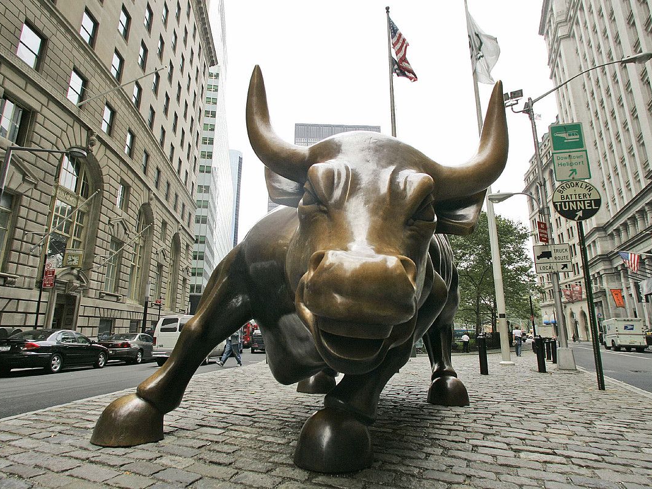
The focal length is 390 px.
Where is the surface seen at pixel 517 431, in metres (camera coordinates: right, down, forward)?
(1.62, 1.59, 3.33)

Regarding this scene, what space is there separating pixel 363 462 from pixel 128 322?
27.1 meters

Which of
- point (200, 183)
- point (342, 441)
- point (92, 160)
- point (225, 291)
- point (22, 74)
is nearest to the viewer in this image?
point (342, 441)

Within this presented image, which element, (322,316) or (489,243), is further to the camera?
(489,243)

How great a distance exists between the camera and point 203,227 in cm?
5996

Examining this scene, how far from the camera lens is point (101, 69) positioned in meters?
21.6

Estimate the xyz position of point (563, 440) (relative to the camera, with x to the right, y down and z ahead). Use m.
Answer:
(1.87, 1.54, 3.09)

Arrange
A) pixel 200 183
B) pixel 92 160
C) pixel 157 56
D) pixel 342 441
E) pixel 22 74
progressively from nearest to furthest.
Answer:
pixel 342 441, pixel 22 74, pixel 92 160, pixel 157 56, pixel 200 183

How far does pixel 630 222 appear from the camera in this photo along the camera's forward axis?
4156cm

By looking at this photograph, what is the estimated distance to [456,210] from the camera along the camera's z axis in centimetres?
250

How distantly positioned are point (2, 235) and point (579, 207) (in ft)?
64.4

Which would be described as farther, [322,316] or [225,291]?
[225,291]

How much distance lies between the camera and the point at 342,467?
2137mm

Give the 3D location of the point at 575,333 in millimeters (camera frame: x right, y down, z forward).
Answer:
(37576, 13416, 59437)

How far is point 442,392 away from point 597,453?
6.44 feet

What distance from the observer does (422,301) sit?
2.33 metres

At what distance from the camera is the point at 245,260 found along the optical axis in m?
2.98

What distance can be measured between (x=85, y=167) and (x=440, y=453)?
78.3 ft

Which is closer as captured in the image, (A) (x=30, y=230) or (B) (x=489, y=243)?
(A) (x=30, y=230)

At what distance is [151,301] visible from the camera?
30.9m

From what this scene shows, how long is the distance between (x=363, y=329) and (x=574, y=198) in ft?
24.1

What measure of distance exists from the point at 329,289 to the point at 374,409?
3.99 ft

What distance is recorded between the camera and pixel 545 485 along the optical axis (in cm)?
210
